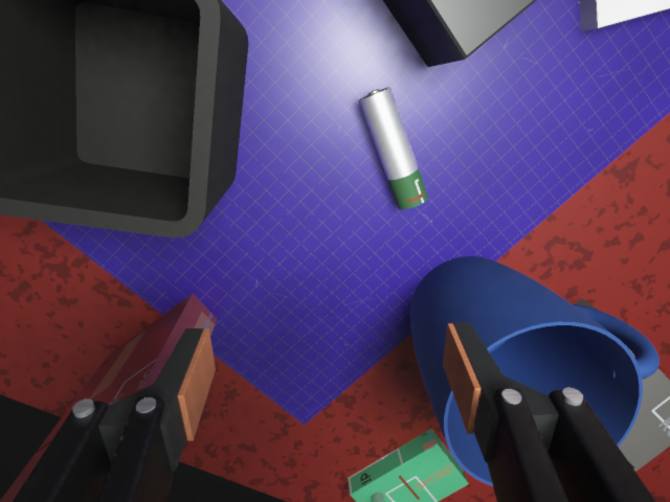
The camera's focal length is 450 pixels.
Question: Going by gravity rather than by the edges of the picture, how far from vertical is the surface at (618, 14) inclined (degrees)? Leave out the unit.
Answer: 90

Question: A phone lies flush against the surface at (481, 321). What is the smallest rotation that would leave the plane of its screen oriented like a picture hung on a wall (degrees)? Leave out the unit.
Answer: 1

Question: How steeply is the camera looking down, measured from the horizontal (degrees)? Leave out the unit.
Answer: 70

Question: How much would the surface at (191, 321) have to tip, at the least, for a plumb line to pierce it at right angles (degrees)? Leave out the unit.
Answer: 90

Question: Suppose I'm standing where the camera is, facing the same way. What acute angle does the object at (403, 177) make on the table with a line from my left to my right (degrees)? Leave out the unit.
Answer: 68

